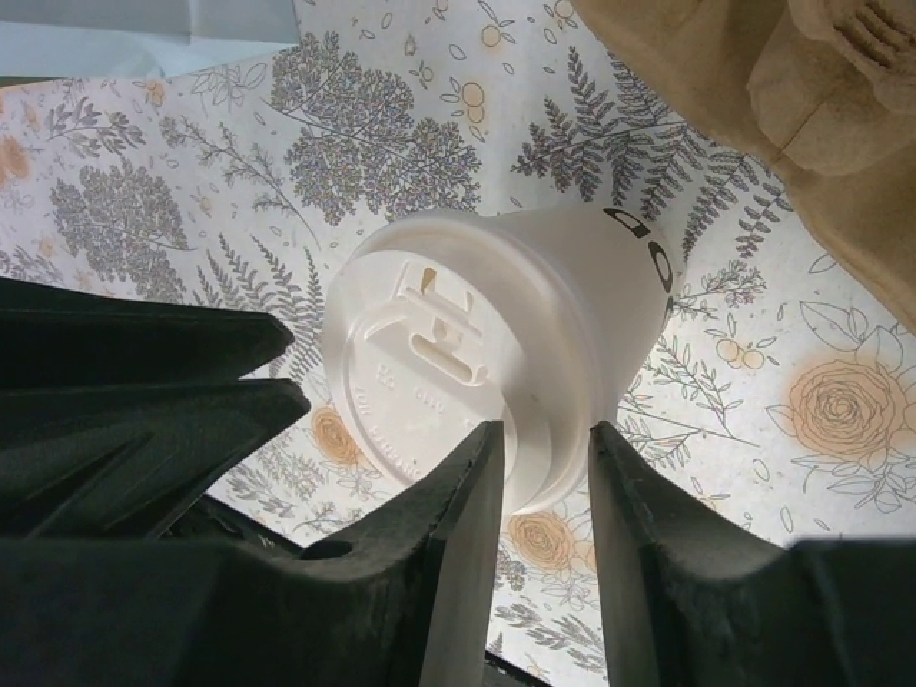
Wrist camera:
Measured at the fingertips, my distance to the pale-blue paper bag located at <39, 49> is 25 cm.
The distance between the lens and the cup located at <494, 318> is 14 cm.
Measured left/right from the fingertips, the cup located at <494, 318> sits 1 cm to the left.
